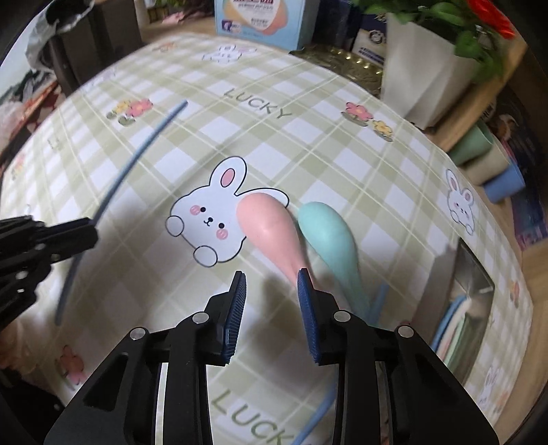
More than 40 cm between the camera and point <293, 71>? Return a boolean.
False
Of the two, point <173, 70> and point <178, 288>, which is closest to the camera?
Point <178, 288>.
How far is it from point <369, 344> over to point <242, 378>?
Around 10.8 cm.
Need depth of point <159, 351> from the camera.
Around 6.3 cm.
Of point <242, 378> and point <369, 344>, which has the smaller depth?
Point <369, 344>.
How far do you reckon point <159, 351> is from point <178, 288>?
Around 8.6 cm.
